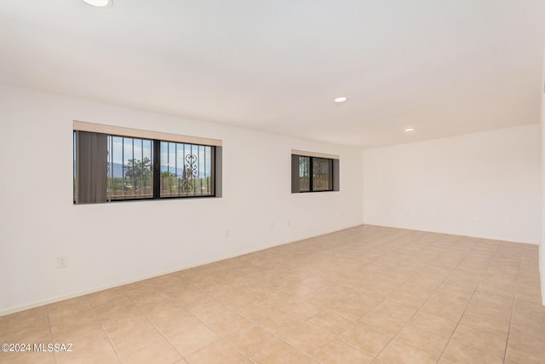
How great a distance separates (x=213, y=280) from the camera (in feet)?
10.6

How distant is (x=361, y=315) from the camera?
2.38 meters

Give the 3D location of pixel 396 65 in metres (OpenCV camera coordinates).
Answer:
(1.05, -0.99, 2.09)

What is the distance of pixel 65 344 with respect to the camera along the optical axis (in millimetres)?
1995

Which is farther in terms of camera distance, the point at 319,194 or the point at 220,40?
the point at 319,194

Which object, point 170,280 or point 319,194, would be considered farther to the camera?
point 319,194

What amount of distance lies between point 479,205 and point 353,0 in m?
5.96

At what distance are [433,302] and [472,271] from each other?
4.59 feet

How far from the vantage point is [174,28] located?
1.59 m

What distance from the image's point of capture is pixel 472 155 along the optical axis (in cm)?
547

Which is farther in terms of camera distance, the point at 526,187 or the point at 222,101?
the point at 526,187

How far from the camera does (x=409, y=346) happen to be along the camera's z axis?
6.33 ft

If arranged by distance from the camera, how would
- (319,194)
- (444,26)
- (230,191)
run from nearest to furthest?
(444,26), (230,191), (319,194)

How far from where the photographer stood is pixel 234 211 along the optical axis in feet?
14.2

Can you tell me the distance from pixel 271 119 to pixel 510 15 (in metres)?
2.80

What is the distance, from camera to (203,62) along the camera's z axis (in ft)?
6.68

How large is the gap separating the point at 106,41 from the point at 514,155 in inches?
269

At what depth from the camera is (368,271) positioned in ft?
11.6

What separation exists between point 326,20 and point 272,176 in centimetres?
359

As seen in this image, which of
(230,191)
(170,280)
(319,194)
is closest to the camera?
(170,280)

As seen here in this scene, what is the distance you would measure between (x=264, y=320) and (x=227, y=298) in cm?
59

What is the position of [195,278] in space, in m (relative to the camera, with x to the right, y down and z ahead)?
(-1.04, 1.30, 3.34)

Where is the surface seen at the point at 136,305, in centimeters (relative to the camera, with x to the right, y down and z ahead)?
(-143, 130, 261)
